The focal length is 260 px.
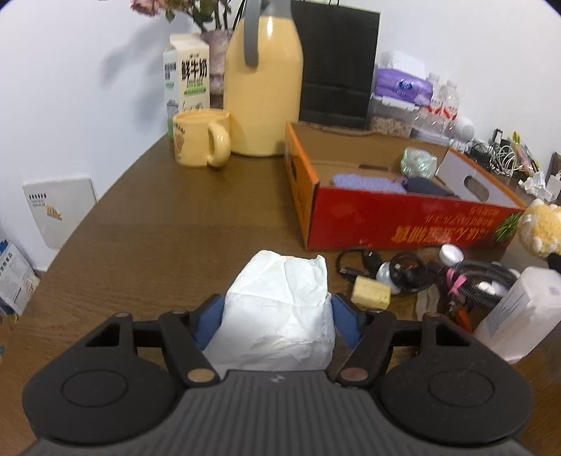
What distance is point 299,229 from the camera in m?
0.280

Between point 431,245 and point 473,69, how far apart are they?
71.2 centimetres

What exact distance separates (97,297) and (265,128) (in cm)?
34.9

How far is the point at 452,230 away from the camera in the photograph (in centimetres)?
24.6

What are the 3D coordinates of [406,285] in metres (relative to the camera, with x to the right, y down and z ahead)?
(0.106, 0.042, 0.198)

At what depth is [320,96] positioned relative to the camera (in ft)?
1.664

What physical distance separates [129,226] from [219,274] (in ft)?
0.437

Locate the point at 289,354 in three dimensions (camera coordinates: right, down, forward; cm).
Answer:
(0.5, 5.8, 11.9)

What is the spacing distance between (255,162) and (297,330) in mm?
337

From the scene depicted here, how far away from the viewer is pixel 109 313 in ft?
0.570

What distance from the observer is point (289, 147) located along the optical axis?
1.125 ft

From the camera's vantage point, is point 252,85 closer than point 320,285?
No

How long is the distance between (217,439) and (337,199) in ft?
0.647

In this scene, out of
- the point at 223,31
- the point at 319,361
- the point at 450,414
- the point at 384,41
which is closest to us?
the point at 450,414

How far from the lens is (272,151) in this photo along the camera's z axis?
43.4 cm

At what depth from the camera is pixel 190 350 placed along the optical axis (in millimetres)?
71

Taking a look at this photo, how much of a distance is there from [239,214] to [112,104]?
615mm

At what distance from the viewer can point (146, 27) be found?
0.449 meters

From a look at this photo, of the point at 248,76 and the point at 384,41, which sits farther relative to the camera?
the point at 384,41

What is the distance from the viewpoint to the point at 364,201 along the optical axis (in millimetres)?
215

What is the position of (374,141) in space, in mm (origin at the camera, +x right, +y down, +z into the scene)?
(164, -160, 406)

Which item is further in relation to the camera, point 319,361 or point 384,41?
point 384,41

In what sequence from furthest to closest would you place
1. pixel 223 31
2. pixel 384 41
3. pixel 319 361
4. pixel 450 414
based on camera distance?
pixel 384 41, pixel 223 31, pixel 319 361, pixel 450 414
